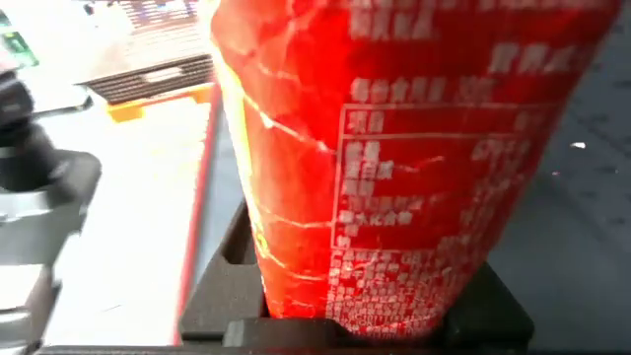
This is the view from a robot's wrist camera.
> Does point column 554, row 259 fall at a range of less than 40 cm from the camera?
Yes.
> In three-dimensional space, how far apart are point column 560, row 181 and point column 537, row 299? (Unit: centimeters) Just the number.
9.9
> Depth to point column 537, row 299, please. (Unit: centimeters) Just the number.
20.6
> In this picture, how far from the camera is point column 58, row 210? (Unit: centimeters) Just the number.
39.8
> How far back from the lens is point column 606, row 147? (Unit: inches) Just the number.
8.5
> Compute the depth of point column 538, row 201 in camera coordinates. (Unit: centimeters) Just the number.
26.2
